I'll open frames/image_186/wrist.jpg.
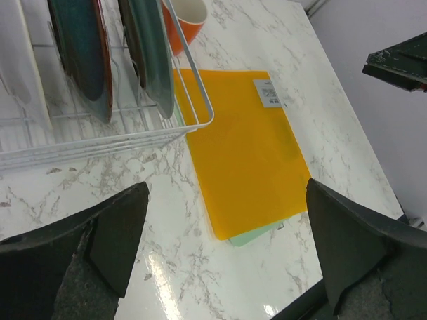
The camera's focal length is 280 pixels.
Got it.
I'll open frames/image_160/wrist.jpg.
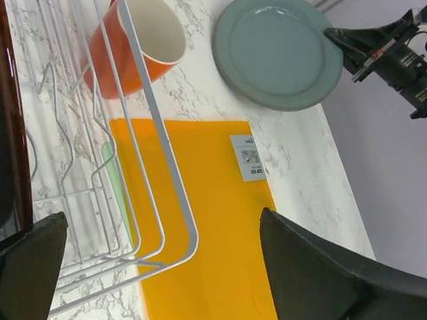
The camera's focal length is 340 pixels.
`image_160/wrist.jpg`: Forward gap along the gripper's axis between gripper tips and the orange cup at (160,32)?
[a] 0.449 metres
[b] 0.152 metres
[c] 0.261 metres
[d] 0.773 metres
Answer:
[c] 0.261 metres
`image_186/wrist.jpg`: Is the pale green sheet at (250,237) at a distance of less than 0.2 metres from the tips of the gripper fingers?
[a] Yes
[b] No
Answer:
[b] No
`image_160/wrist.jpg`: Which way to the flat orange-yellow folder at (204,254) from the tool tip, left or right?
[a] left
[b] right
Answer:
[b] right
